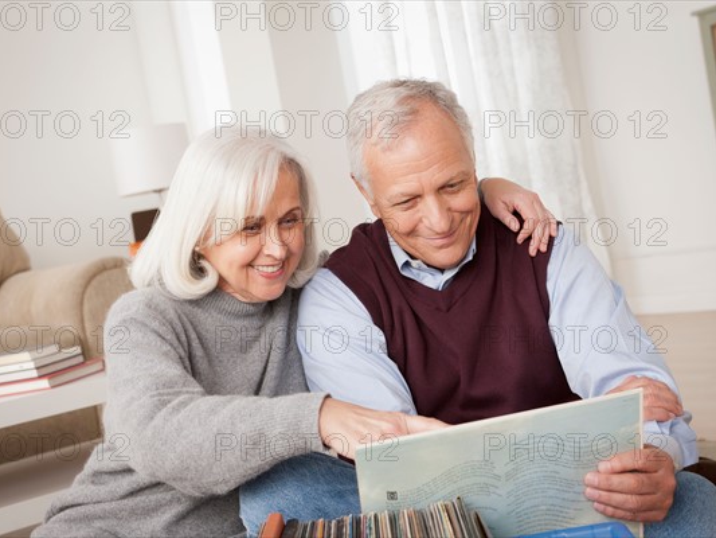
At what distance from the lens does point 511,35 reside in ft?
15.5

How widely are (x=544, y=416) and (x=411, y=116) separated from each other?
2.26 ft

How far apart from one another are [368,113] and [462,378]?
0.45m

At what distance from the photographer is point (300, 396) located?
122 cm

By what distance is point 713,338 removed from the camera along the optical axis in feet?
13.1

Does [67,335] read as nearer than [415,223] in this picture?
No

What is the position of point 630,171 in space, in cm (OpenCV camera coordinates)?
(142, -51, 502)

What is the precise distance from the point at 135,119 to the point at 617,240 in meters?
2.63

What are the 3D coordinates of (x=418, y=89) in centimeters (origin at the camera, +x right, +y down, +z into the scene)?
(10, -29, 156)

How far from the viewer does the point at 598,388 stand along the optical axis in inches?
55.0

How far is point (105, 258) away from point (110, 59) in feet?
5.41

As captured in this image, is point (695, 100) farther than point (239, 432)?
Yes

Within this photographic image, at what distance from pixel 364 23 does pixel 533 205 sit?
3.12 m

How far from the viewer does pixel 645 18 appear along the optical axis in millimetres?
4795

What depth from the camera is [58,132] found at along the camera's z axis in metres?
4.73

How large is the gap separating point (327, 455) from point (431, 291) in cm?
34

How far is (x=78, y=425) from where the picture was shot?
141 inches

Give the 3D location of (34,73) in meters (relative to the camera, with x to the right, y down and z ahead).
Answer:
(-1.59, -0.96, 4.69)

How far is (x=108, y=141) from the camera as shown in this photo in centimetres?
488

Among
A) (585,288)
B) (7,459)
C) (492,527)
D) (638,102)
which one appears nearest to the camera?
(492,527)

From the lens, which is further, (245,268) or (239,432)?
(245,268)

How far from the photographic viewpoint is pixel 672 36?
15.5 feet

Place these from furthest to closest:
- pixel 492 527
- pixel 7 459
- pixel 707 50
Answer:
1. pixel 707 50
2. pixel 7 459
3. pixel 492 527
